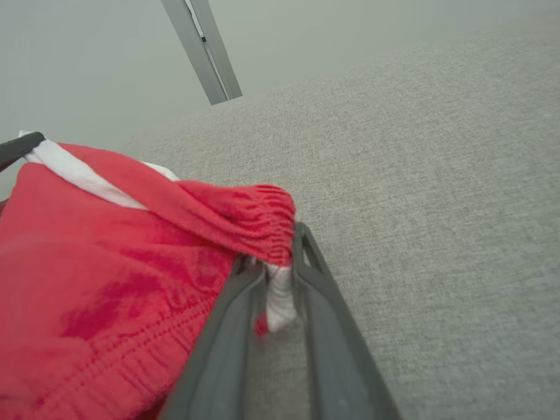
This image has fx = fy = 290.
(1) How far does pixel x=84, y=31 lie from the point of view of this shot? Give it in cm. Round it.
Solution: 52 centimeters.
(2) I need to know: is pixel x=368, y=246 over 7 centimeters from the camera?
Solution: Yes.
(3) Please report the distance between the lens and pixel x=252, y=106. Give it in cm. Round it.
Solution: 28 centimeters.
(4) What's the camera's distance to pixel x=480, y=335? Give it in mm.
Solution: 98 millimeters.
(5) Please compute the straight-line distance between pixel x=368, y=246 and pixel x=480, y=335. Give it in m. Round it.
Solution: 0.05 meters.
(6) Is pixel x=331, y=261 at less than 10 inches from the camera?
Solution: Yes.
